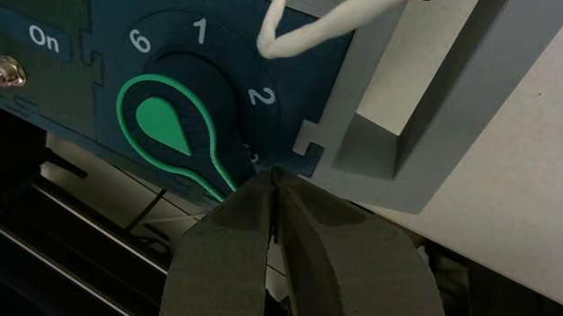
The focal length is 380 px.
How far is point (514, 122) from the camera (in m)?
0.195
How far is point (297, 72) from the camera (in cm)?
12.9
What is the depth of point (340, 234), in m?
0.084
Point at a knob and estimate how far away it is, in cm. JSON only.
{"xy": [169, 128], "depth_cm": 13.4}
